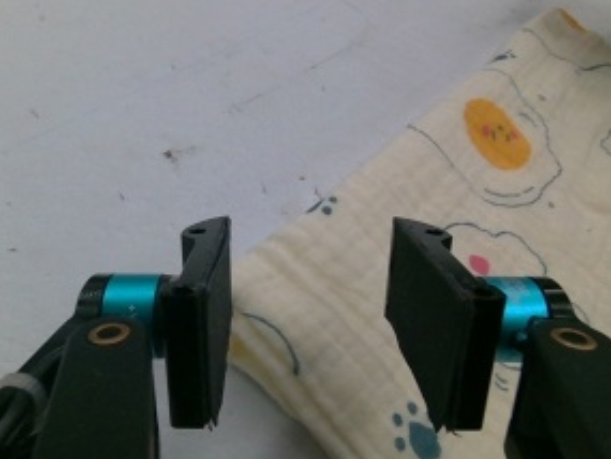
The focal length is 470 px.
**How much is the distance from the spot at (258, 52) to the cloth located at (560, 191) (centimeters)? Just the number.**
15.7

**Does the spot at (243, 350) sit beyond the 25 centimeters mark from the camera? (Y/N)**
N

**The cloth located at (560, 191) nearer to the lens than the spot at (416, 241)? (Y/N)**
N

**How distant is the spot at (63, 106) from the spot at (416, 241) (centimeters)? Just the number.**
15.9

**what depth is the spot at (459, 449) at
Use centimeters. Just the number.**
11.8

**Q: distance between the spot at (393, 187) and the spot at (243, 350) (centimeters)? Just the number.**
9.9

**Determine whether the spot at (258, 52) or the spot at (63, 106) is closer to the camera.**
spot at (63, 106)

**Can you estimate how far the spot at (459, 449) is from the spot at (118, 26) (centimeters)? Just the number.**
23.0

